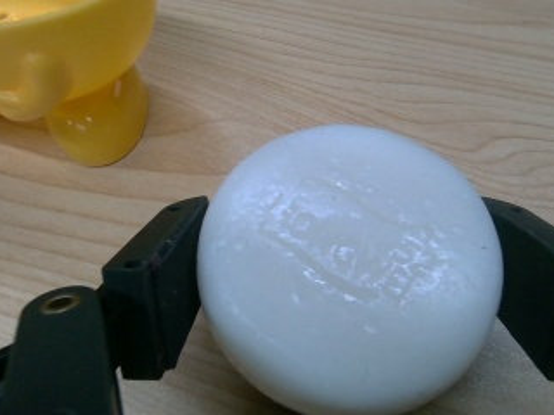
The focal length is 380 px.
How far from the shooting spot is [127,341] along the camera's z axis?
6.9 cm

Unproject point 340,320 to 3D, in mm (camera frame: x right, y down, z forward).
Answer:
(11, 20, 65)

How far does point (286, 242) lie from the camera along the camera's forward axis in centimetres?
7.1

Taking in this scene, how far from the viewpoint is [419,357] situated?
6.2 centimetres

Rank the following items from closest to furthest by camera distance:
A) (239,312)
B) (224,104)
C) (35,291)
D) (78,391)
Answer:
(78,391)
(239,312)
(35,291)
(224,104)

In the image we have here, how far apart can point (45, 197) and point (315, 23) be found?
0.125m

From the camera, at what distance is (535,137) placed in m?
0.126

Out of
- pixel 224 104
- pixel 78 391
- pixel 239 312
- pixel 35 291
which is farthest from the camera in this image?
pixel 224 104

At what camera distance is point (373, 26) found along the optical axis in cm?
15.8

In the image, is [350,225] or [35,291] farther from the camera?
[35,291]

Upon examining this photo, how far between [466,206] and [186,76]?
12.0 centimetres

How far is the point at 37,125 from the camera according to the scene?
14.5 cm

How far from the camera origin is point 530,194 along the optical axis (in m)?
0.116

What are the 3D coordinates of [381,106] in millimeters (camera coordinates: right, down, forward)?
(39, -38, 137)

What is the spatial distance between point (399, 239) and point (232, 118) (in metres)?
0.090

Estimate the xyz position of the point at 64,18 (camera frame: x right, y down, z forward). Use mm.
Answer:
(-47, -42, 88)

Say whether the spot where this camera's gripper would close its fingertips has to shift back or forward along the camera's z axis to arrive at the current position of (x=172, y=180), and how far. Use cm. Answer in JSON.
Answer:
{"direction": "forward", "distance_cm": 1.8}

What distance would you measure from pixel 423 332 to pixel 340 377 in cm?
1.6

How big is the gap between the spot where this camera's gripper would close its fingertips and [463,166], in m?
0.051

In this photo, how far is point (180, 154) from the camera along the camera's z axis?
0.439 feet

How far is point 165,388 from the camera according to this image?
99 mm

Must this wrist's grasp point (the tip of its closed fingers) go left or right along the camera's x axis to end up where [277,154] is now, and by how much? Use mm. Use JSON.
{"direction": "left", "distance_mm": 18}

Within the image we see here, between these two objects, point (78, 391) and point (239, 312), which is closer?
point (78, 391)

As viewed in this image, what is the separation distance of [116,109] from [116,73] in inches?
0.77

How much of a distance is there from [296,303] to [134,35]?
3.26 inches

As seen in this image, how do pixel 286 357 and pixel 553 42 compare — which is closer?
pixel 286 357

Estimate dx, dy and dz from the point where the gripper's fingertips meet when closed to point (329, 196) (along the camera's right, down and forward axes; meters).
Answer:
(-0.008, -0.009, -0.038)
